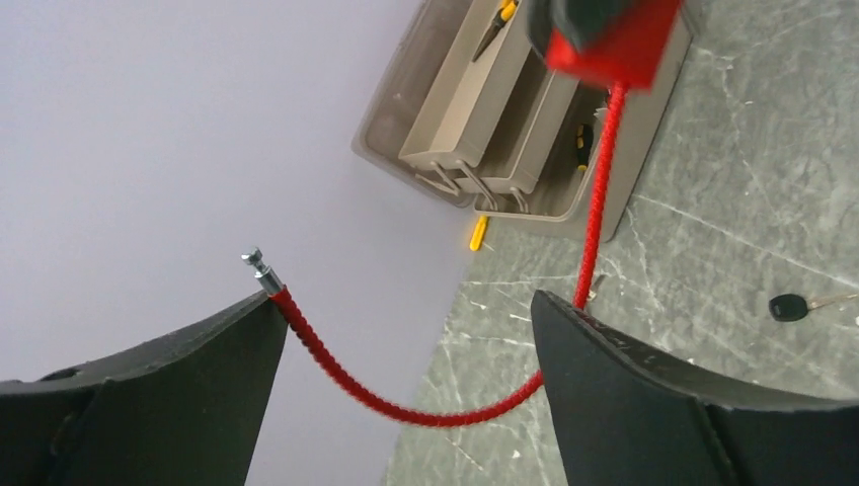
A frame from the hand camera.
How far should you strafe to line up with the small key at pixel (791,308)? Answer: Roughly 351 millimeters to the right.
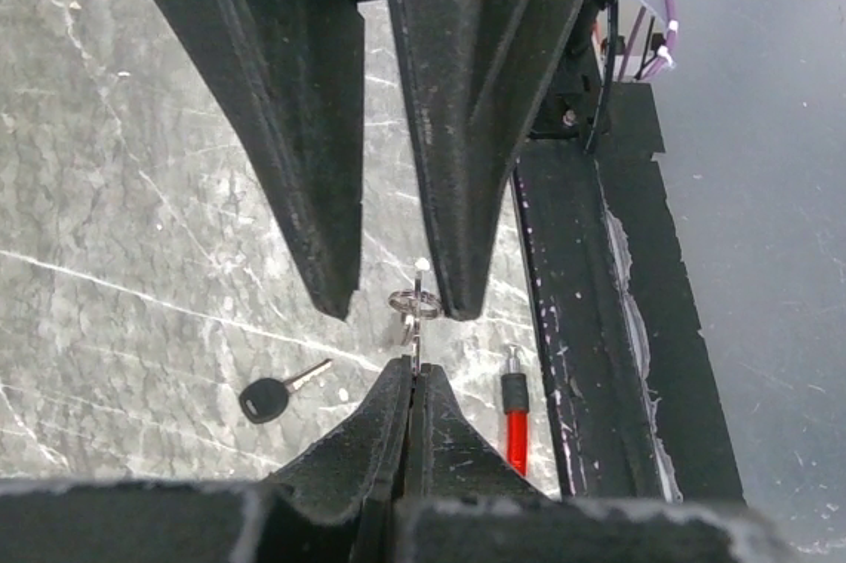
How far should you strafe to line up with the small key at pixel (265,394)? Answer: Roughly 109 millimeters to the left.
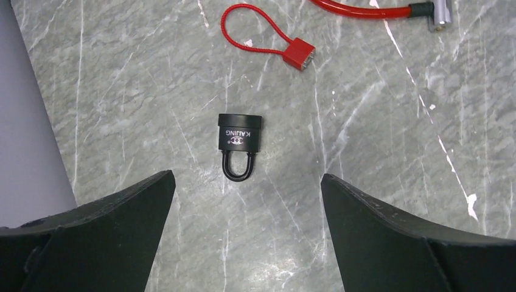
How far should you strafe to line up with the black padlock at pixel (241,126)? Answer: Roughly 16 millimeters to the left.
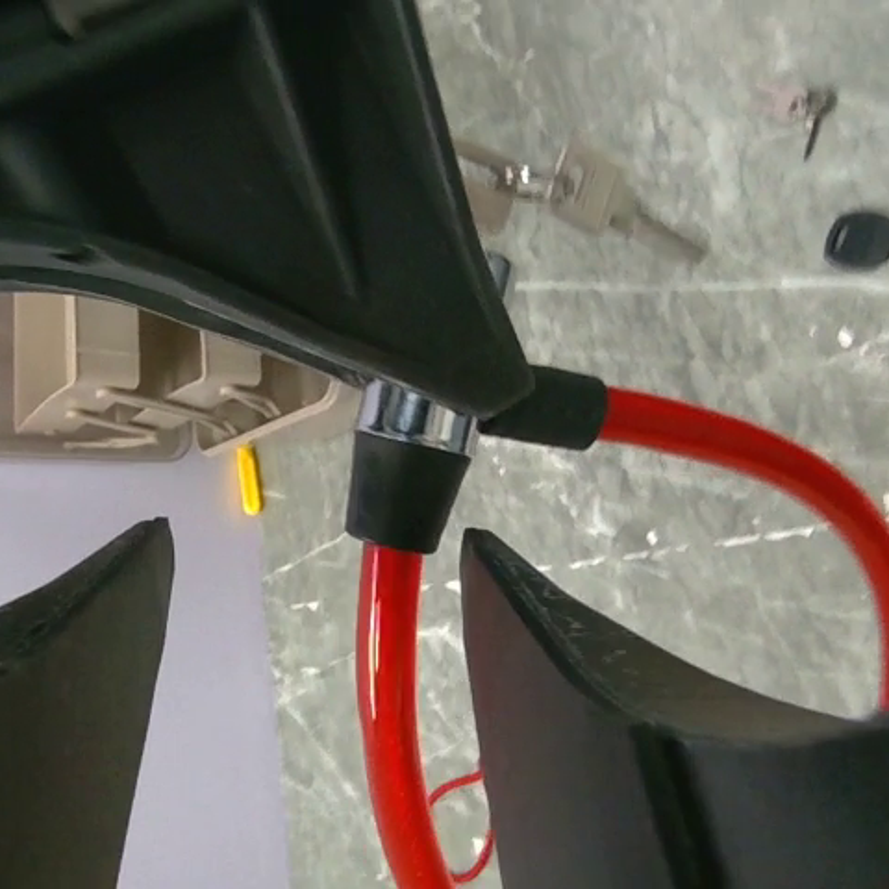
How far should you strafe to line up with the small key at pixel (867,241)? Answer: Roughly 238 millimeters to the right.
